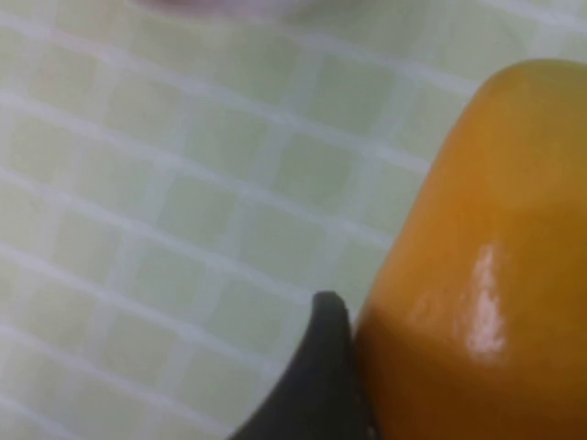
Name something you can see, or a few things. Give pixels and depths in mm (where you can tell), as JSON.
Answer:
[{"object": "cloth", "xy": [166, 183], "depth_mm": 284}, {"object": "held mango", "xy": [477, 276]}]

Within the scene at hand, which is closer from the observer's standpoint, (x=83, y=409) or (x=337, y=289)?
(x=337, y=289)

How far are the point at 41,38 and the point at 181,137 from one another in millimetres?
92

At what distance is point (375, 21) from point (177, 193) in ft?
0.414

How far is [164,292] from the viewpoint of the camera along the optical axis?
290 millimetres

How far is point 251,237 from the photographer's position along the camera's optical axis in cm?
27.8

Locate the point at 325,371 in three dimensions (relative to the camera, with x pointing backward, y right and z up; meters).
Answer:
(-0.084, 0.005, -0.021)

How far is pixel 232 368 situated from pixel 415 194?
0.127m

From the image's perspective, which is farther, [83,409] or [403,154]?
[83,409]

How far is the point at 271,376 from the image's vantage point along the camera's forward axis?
282mm

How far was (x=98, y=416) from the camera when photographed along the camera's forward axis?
0.995ft

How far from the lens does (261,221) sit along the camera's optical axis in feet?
0.906

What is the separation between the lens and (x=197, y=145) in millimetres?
279

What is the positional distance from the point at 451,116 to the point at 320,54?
6.7 cm

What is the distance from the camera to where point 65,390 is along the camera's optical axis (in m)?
0.306

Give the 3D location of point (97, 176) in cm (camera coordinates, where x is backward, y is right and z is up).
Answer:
(-29.1, -10.1, 2.9)

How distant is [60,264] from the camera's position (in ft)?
0.982
